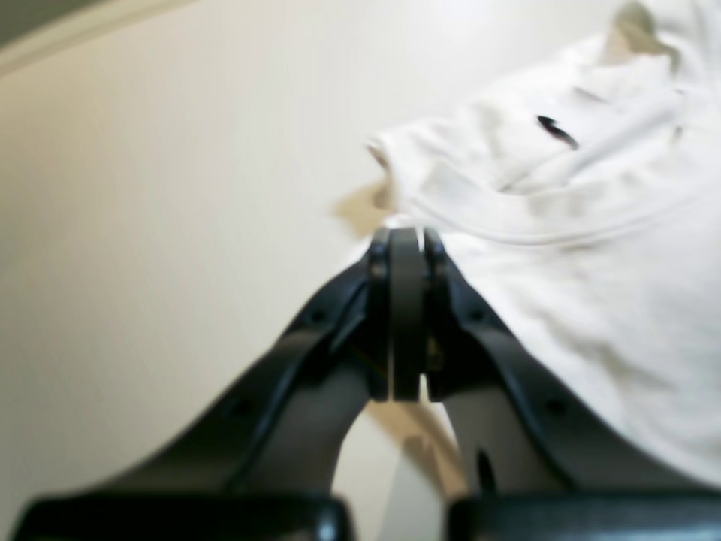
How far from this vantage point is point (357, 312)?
0.091 metres

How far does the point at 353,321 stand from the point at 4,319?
13.37 inches

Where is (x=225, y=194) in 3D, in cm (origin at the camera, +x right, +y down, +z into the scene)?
(-9.3, -5.3, 29.7)

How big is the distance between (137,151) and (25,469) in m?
0.234

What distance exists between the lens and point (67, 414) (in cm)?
25.8

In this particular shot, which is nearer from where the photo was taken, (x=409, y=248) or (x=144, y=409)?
(x=409, y=248)

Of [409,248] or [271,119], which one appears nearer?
[409,248]

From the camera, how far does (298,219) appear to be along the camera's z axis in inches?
10.48

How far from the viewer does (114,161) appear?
1.167 feet

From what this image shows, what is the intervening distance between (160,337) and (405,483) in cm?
17.3

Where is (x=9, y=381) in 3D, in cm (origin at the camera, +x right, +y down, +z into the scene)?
(-22.6, 7.2, 28.6)

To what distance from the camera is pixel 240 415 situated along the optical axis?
0.063 m

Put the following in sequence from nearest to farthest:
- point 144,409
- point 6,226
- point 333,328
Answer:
point 333,328 < point 144,409 < point 6,226

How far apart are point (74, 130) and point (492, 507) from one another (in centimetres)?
47.2

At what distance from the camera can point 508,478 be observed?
6.4 centimetres

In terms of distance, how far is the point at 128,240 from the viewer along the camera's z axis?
0.310 meters

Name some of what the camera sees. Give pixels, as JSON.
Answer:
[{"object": "fabric", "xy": [627, 301]}]

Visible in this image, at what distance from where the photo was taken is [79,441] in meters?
0.246
